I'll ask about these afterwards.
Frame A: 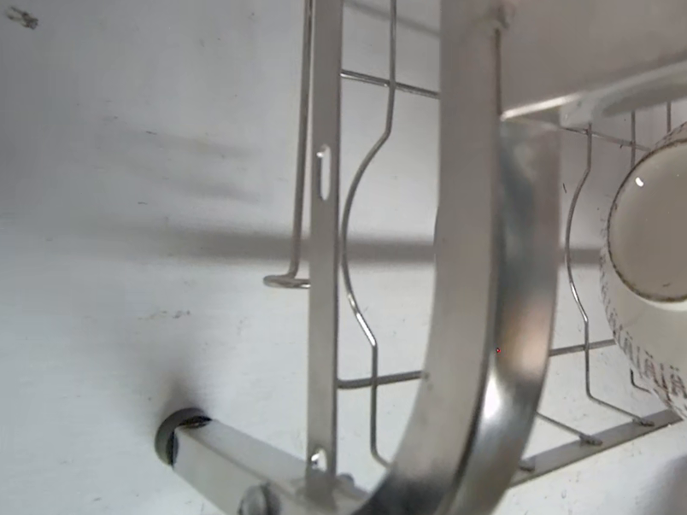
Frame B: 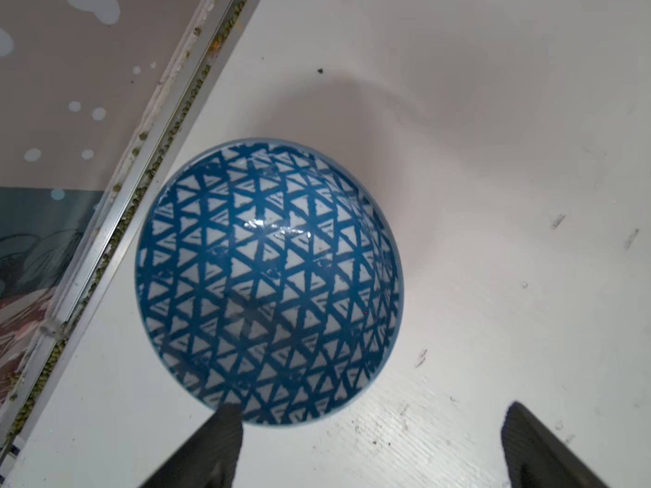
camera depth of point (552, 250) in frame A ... 70 mm
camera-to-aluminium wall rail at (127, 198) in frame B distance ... 270 mm
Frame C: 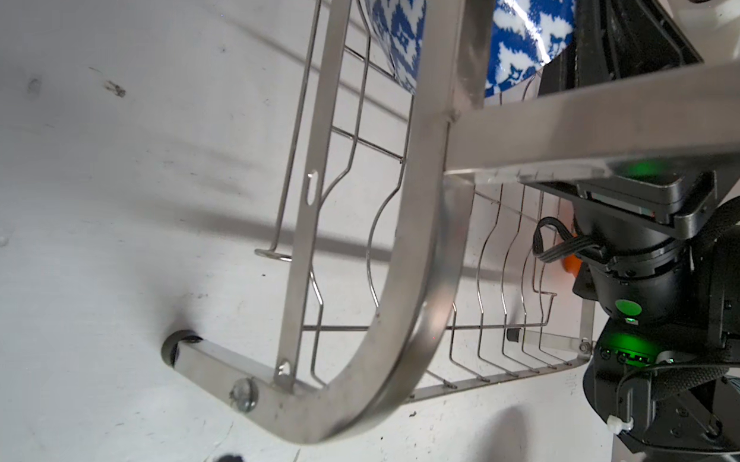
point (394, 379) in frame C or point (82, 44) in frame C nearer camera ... point (394, 379) in frame C
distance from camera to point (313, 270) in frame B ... 181 mm
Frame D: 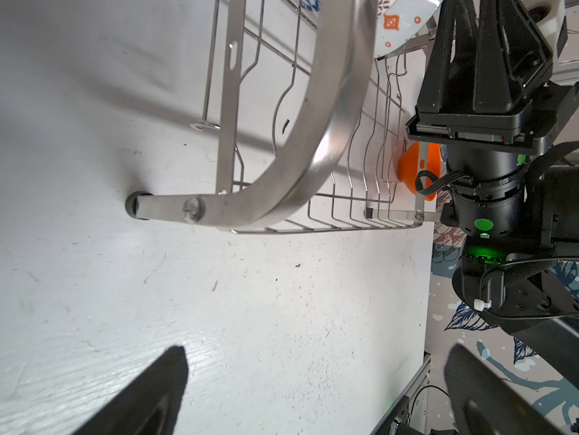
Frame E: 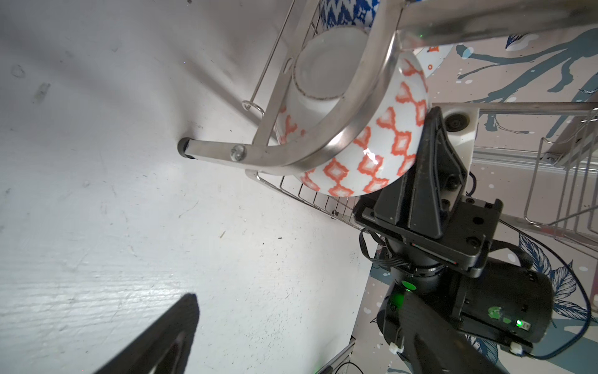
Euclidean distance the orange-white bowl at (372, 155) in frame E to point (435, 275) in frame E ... 155 mm
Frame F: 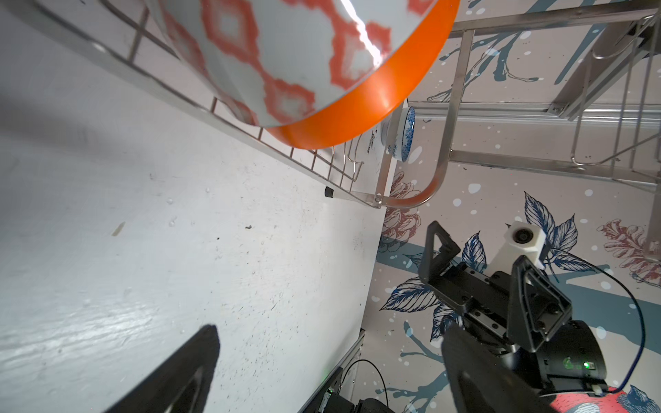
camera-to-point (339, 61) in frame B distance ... 174 mm
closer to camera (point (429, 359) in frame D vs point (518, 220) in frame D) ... point (518, 220) in frame D
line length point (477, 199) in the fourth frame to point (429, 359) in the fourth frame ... 731 mm
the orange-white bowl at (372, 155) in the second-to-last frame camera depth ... 121 mm
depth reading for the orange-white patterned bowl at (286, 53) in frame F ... 59 mm
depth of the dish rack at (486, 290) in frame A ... 67 mm
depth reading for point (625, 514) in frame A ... 316 mm
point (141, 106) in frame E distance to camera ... 148 mm
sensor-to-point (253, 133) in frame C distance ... 218 mm
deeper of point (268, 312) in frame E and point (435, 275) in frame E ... point (268, 312) in frame E
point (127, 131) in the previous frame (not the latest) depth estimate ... 145 mm
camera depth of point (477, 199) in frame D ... 216 mm
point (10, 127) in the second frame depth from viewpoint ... 193 mm
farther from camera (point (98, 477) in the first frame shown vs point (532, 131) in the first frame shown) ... point (98, 477) in the first frame shown
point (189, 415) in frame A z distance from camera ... 202 mm
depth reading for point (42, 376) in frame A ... 186 mm
